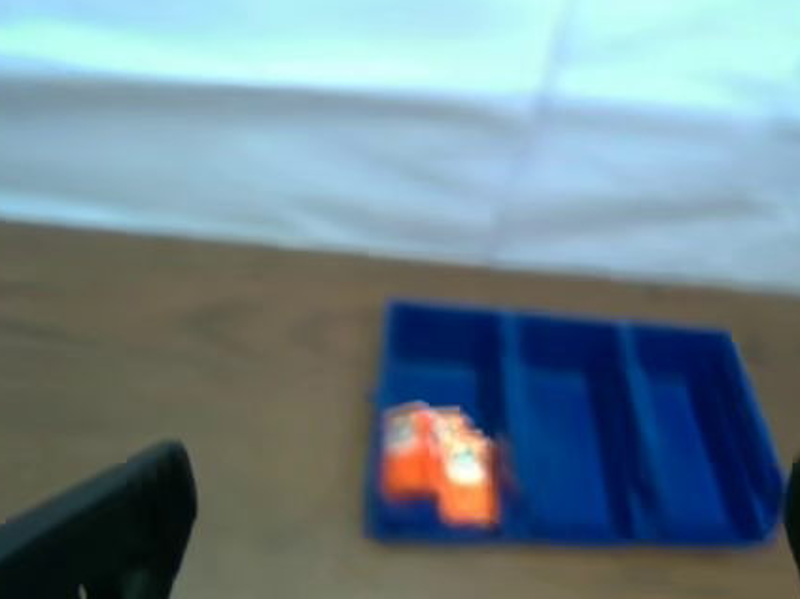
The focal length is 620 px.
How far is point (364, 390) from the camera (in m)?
0.524
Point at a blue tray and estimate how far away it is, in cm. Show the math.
Pixel: (613, 401)
Edges: (571, 542), (581, 319)
Span in the image = sqrt((581 - 571)^2 + (542 - 319)^2) = 223 px
Real span: about 17.5 cm
Depth = focal length * real span / span in the image = 620 * 17.5 / 223 = 48.7 cm
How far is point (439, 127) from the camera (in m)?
0.508
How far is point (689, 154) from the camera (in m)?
0.539
